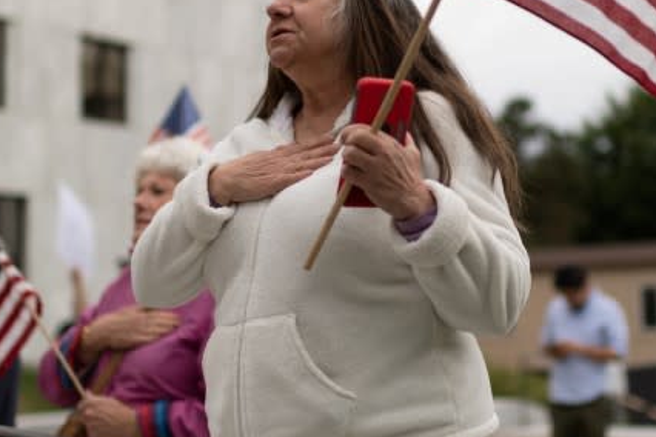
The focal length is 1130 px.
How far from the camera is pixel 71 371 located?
3.27m

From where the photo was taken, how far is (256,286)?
204 centimetres

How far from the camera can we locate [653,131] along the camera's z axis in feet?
180

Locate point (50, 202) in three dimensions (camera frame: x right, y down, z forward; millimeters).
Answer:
(-5202, -310, 21369)

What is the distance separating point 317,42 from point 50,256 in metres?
19.9

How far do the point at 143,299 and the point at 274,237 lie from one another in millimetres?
446

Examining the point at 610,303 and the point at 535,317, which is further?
the point at 535,317

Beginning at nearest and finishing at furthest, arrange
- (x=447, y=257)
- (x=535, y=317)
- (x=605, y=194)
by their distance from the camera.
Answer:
(x=447, y=257), (x=535, y=317), (x=605, y=194)

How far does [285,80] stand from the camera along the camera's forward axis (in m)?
2.42

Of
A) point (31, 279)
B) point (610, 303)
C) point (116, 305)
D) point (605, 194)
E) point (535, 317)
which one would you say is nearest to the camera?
point (116, 305)

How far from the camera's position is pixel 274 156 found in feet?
6.98

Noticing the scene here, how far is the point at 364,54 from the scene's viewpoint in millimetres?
2202

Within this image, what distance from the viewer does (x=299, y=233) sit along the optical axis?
2.01m

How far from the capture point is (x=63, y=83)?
2178 cm

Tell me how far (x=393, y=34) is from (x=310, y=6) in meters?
0.18

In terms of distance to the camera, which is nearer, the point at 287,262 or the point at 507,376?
the point at 287,262

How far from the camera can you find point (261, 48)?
2484 centimetres

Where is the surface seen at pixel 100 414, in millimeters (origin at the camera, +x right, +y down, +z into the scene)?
(-627, 541, 3173)

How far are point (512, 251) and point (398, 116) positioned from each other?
333mm

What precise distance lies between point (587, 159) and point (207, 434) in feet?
184

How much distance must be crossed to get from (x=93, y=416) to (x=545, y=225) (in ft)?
161

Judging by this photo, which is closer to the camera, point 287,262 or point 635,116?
point 287,262

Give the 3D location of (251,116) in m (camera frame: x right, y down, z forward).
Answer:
(-0.17, -0.23, 2.51)
